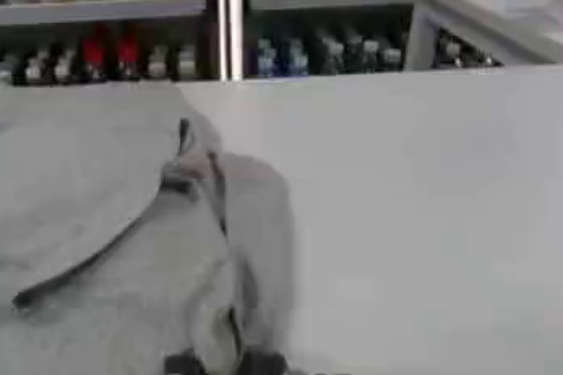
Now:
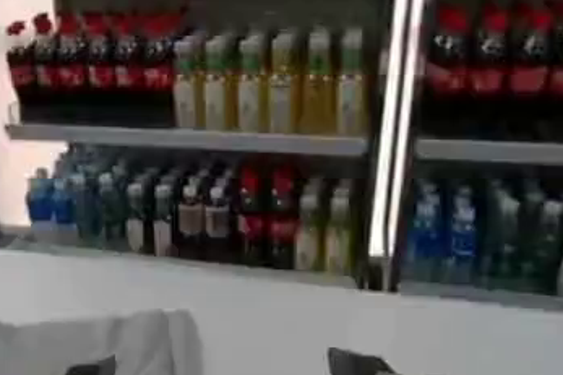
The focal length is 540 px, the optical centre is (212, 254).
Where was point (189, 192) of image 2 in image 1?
[31, 74]
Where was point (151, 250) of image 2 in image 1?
hidden
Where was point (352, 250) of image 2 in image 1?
hidden
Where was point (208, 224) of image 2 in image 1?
hidden
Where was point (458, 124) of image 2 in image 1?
out of view
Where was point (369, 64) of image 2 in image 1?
out of view
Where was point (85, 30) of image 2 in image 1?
out of view
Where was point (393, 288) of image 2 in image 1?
hidden
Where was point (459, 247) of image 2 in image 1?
hidden
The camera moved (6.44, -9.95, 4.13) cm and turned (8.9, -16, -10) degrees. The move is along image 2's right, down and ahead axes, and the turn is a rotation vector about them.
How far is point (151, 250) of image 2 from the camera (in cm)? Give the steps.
Match in image 1: hidden, so can't triangulate
Depth ≈ 139.7 cm
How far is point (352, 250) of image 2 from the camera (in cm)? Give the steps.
Match in image 1: hidden, so can't triangulate
Depth ≈ 124.5 cm
